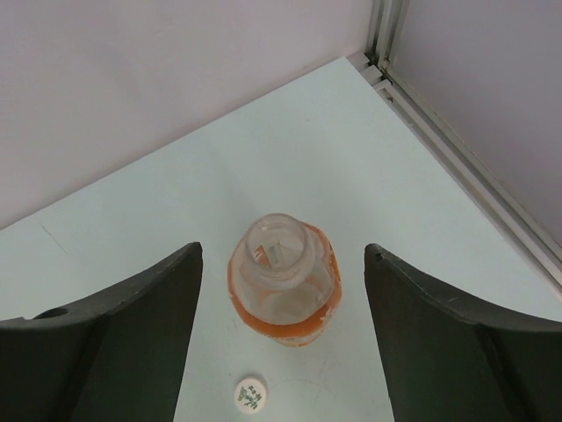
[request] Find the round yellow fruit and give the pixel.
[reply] not in this picture
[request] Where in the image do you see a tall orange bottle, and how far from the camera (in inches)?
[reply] (283, 294), 6.4 in
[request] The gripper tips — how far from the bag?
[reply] no bag in this image
